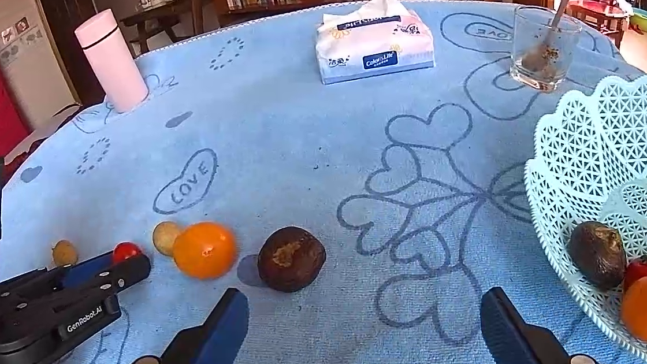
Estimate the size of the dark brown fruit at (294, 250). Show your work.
Physical size: about 3.9 cm
Opposite edges: (275, 289), (305, 230)
Apparent size = sqrt((305 - 275)^2 + (289 - 230)^2) = 66 px
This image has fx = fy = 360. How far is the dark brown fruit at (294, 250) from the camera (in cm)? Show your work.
Depth = focal length * physical size / apparent size = 360 * 3.9 / 66 = 21.3 cm
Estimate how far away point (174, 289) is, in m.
0.21
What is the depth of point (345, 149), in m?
0.29
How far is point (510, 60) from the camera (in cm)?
36.6
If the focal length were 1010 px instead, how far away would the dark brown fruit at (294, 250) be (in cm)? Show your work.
Depth = focal length * physical size / apparent size = 1010 * 3.9 / 66 = 59.7 cm
